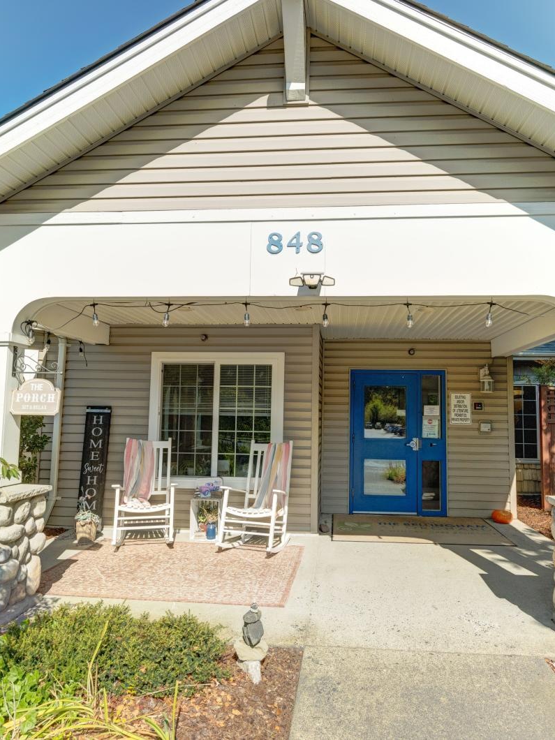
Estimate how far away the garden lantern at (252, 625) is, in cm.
302.9
